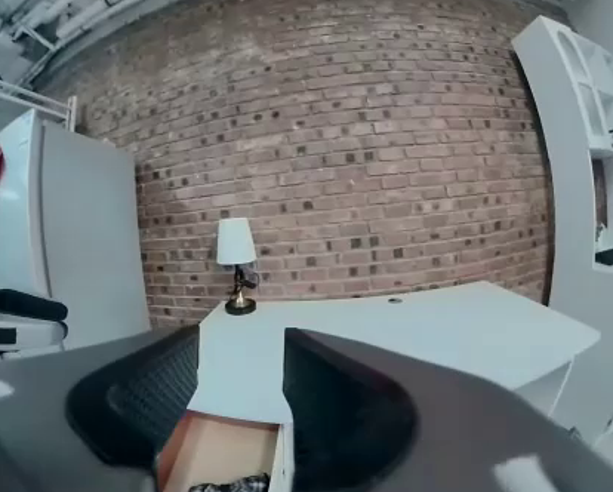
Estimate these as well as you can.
What's the distance to the point at column 159, row 294 from the camera position?
0.961 m

How far back from the lens is the point at column 126, row 89?
0.788 m

For this image, determine the depth of the point at column 162, row 211.
0.902 m

Does the gap between the lens and the point at column 359, row 263 exceed 2 m? (Y/N)
N

